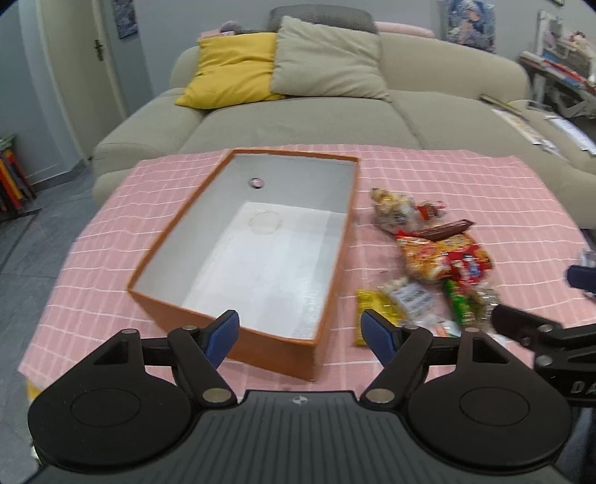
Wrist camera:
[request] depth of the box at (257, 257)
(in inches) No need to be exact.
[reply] 17in
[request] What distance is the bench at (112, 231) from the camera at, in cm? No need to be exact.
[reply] 49cm
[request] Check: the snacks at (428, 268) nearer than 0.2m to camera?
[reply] nope
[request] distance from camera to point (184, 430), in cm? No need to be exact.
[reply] 5cm
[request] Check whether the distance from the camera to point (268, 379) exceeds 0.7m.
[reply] nope
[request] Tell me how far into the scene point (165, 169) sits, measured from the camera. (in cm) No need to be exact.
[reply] 66cm
